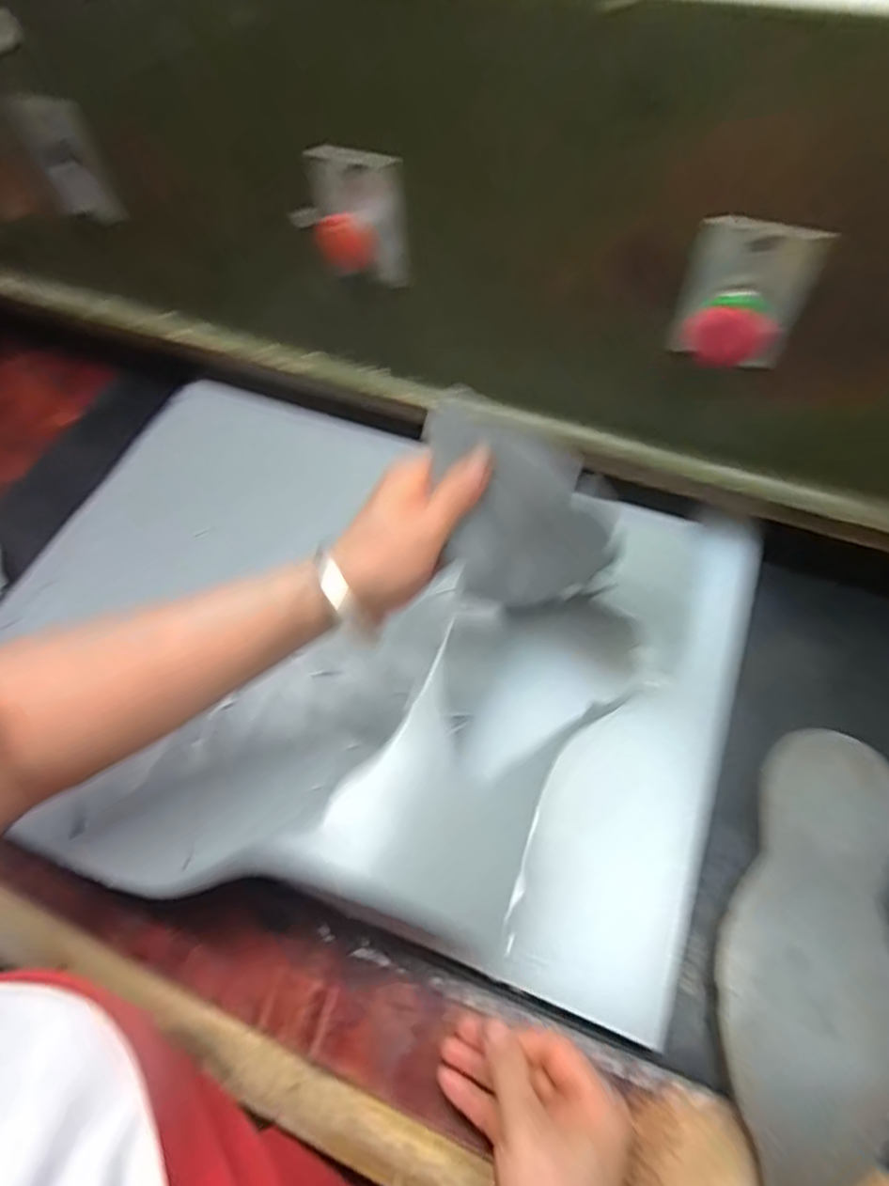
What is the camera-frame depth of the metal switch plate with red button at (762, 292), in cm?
39.2
